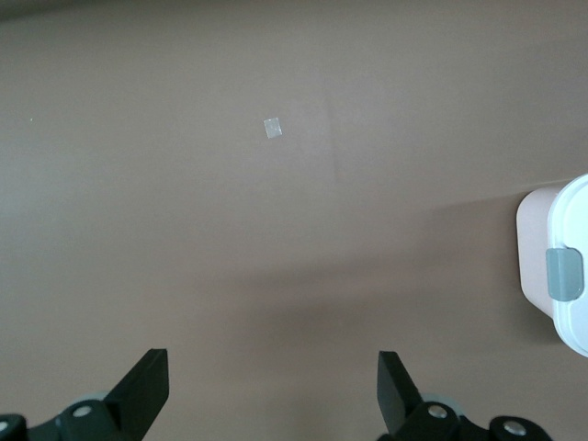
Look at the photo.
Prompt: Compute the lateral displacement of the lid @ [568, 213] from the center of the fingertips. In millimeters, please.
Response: 322 millimeters right

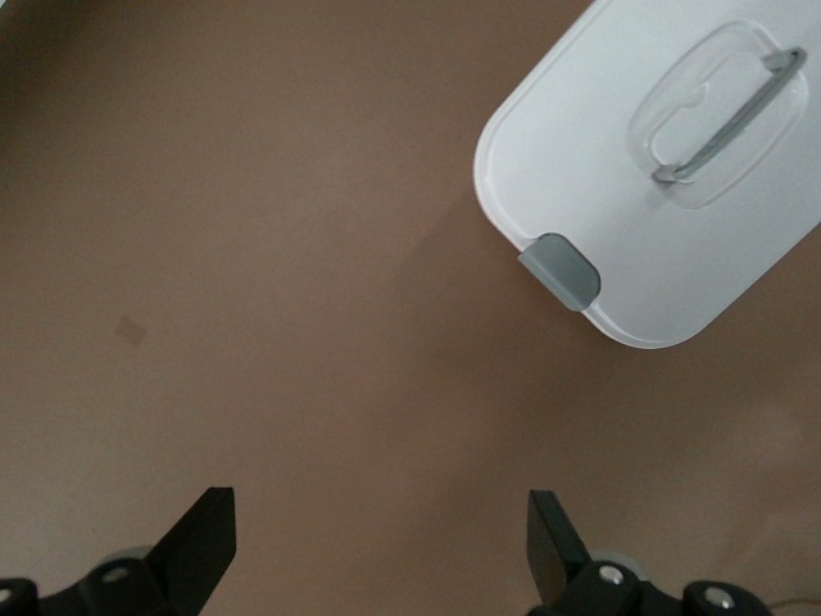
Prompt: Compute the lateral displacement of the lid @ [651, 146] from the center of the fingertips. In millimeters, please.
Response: 178 millimeters right

